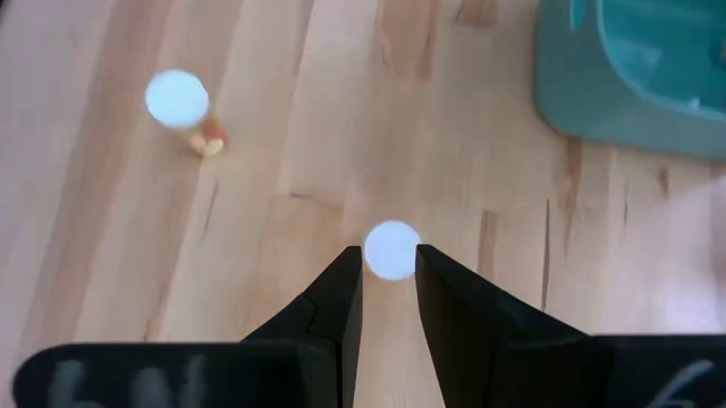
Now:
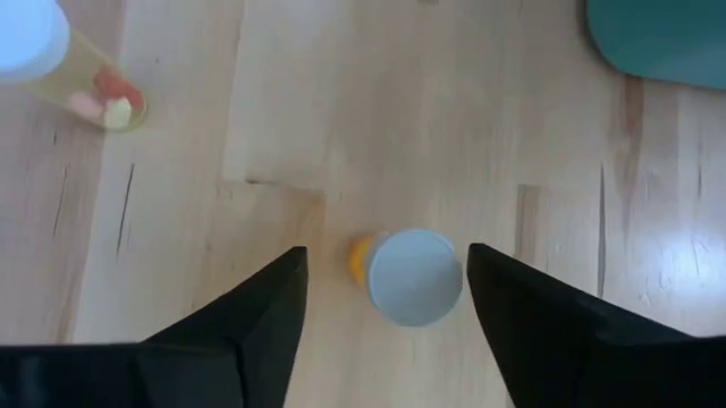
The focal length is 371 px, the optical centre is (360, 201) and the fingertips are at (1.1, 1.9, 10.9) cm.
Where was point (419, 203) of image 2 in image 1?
[409, 218]
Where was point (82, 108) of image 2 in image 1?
[195, 144]
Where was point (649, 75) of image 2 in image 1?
[583, 136]
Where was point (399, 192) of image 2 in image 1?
[396, 209]
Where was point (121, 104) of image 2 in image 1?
[217, 140]
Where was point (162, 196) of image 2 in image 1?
[235, 203]
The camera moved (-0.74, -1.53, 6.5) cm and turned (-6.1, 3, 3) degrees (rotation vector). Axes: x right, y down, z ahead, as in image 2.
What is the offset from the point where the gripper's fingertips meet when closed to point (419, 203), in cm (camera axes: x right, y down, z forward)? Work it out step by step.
In image 1: (409, 218)
Lens distortion: small
With the camera's turn undone = (409, 218) rotated by (6.1, -3, -3) degrees = (389, 176)
Parallax in x = 389 - 419 = -30 px
Pixels from centre = 389 - 360 = 29 px
Depth = (focal length * move right - pixels from centre * move ahead) / parallax = (371 * (-0.74) - 29 * 6.5) / (-30) = (-274.54 - 188.5) / (-30) = -463.04 / (-30) = 15.4 cm
Right of the camera = (x - centre x) * depth / focal length = (419 - 360) * 15.4 / 371 = 2.4 cm
Down from the camera = (y - centre y) * depth / focal length = (203 - 201) * 15.4 / 371 = 0.1 cm
From the fingertips = (right, down, depth) - fingertips = (2.4, 0.1, 15.4) - (1.1, 1.9, 10.9) = (1.3, -1.8, 4.5) cm
Between the fingers? no
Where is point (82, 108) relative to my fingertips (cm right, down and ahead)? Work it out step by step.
In image 1: (195, 144)
Lens distortion: small
With the camera's turn undone = (195, 144) rotated by (6.1, -3, -3) degrees = (163, 110)
Parallax in x = 163 - 82 = 81 px
Pixels from centre = 163 - 360 = -197 px
Depth = (focal length * move right - pixels from centre * move ahead) / parallax = (371 * (-0.74) - (-197) * 6.5) / 81 = (-274.54 - (-1280.5)) / 81 = 1005.96 / 81 = 12.4 cm
Right of the camera: about -9.5 cm
Down from the camera: about -3.1 cm
From the fingertips = (right, down, depth) - fingertips = (-9.5, -3.1, 12.4) - (1.1, 1.9, 10.9) = (-10.6, -5.0, 1.5) cm
Between the fingers? no
